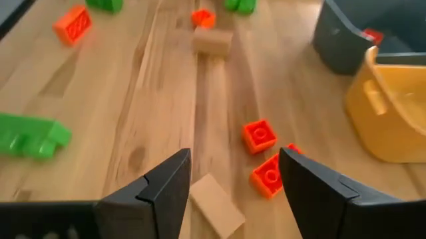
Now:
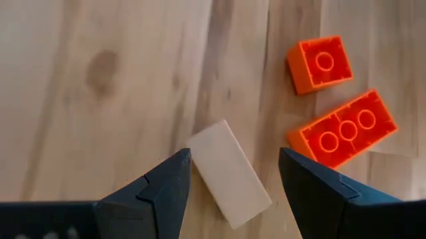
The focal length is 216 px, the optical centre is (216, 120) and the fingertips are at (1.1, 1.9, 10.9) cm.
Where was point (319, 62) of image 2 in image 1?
[257, 134]
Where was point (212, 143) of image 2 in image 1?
[204, 187]
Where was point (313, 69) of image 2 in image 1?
[254, 138]
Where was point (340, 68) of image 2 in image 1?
[269, 135]
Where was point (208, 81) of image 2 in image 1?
[197, 156]
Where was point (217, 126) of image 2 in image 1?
[205, 177]
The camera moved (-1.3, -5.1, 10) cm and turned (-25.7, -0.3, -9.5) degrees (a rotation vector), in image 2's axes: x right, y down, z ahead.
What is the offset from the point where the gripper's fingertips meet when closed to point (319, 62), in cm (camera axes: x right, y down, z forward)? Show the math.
Match in image 1: (257, 134)
Lens distortion: small
Corrected for the turn = (257, 134) rotated by (25.7, 0.3, 9.5) degrees = (266, 41)
Shift in x = 266 - 319 = -53 px
Pixels from centre = 266 - 216 = 50 px
Depth = (focal length · move right - pixels from centre · move ahead) / shift = (216 · (-1.3) - 50 · 10) / (-53) = (-280.8 - 500) / (-53) = -780.8 / (-53) = 14.7 cm
Right of the camera = (x - centre x) · depth / focal length = (319 - 216) · 14.7 / 216 = 7.0 cm
Down from the camera = (y - centre y) · depth / focal length = (62 - 120) · 14.7 / 216 = -3.9 cm
Offset = (right, down, depth) - fingertips = (7.0, -3.9, 14.7) - (1.1, 1.9, 10.9) = (5.9, -5.8, 3.8) cm
Would closing now pinch that exact spot? no
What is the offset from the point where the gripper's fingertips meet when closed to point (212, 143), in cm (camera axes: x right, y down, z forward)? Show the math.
Match in image 1: (204, 187)
Lens distortion: small
Corrected for the turn = (204, 187) rotated by (25.7, 0.3, 9.5) degrees = (203, 86)
Shift in y = 86 - 143 = -57 px
Pixels from centre = 86 - 120 = -34 px
Depth = (focal length · move down - pixels from centre · move ahead) / shift = (216 · (-5.1) - (-34) · 10) / (-57) = (-1101.6 - (-340)) / (-57) = -761.6 / (-57) = 13.4 cm
Right of the camera = (x - centre x) · depth / focal length = (212 - 216) · 13.4 / 216 = -0.2 cm
Down from the camera = (y - centre y) · depth / focal length = (143 - 120) · 13.4 / 216 = 1.4 cm
Offset = (right, down, depth) - fingertips = (-0.2, 1.4, 13.4) - (1.1, 1.9, 10.9) = (-1.3, -0.5, 2.5) cm
Would closing now pinch that exact spot? no
